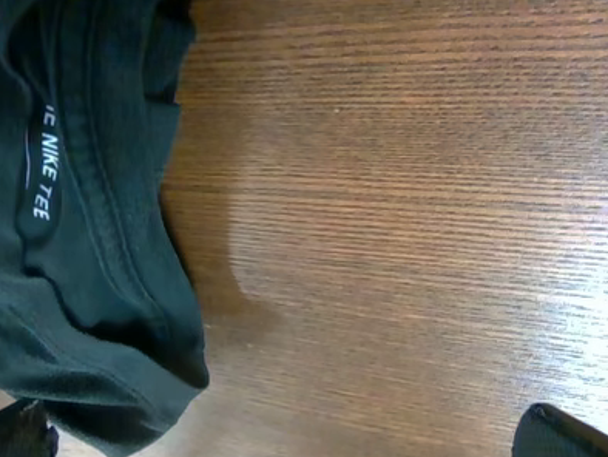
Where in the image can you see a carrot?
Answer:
The camera can't see the carrot from here.
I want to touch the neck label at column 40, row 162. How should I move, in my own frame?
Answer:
The fingertips need to go 7 centimeters to the left, 3 centimeters up and 8 centimeters forward.
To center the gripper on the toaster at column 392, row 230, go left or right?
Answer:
I can't see the toaster here.
